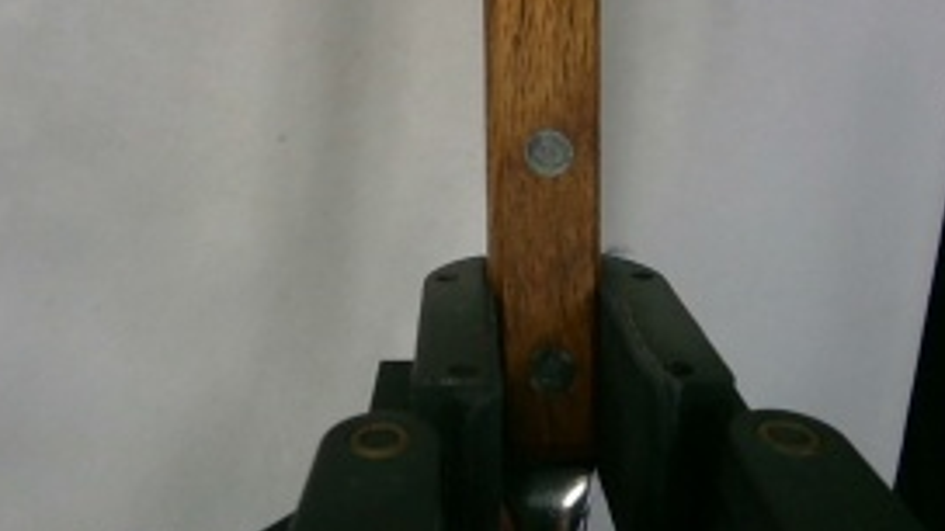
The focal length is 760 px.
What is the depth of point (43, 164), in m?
0.155
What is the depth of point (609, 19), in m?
0.166
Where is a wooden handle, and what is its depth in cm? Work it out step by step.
Location: (554, 321)
Endpoints: (487, 156), (595, 155)
Size in pixels = √((595 − 487)² + (156 − 155)²) = 108 px
Physical size ≈ 1.2 cm
Distance = focal length × physical size ÷ size in pixels = 760 × 1.2 ÷ 108 = 8.4 cm
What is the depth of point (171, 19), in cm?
16.0
